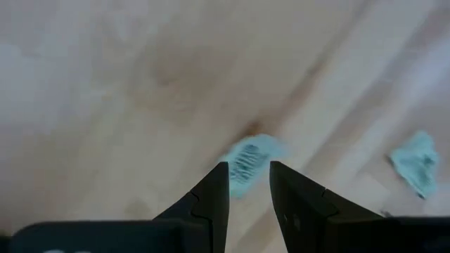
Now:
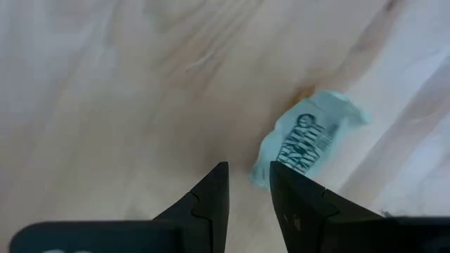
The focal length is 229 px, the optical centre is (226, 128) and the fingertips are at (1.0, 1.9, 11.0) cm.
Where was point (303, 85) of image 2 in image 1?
[252, 120]
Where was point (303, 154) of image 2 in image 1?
[246, 170]
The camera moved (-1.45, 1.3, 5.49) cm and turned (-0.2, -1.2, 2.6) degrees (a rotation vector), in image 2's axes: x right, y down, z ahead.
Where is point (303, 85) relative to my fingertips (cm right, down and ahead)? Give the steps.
Same point in image 1: (252, 120)
Lens distortion: small
Without the rotation = (252, 120) rotated by (0.2, 1.2, -2.6) degrees = (256, 118)
Parallax in x = 256 - 303 = -47 px
Pixels from centre = 256 - 226 = 30 px
Depth = (focal length * move right - pixels from centre * move ahead) / parallax = (229 * (-1.45) - 30 * 5.49) / (-47) = (-332.05 - 164.7) / (-47) = -496.75 / (-47) = 10.6 cm
Right of the camera = (x - centre x) * depth / focal length = (303 - 226) * 10.6 / 229 = 3.6 cm
Down from the camera = (y - centre y) * depth / focal length = (85 - 128) * 10.6 / 229 = -2.0 cm
From the fingertips = (right, down, depth) - fingertips = (3.6, -2.0, 10.6) - (1.0, 1.9, 11.0) = (2.6, -3.9, -0.4) cm
Between the fingers? no
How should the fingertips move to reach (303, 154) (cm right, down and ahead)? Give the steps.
Same point in image 1: (246, 170)
Lens distortion: small
Without the rotation = (246, 170) rotated by (0.2, 1.2, -2.6) degrees = (253, 168)
Parallax in x = 253 - 303 = -50 px
Pixels from centre = 253 - 226 = 27 px
Depth = (focal length * move right - pixels from centre * move ahead) / parallax = (229 * (-1.45) - 27 * 5.49) / (-50) = (-332.05 - 148.23) / (-50) = -480.28 / (-50) = 9.6 cm
Right of the camera = (x - centre x) * depth / focal length = (303 - 226) * 9.6 / 229 = 3.2 cm
Down from the camera = (y - centre y) * depth / focal length = (154 - 128) * 9.6 / 229 = 1.1 cm
From the fingertips = (right, down, depth) - fingertips = (3.2, 1.1, 9.6) - (1.0, 1.9, 11.0) = (2.2, -0.8, -1.4) cm
Between the fingers? maybe
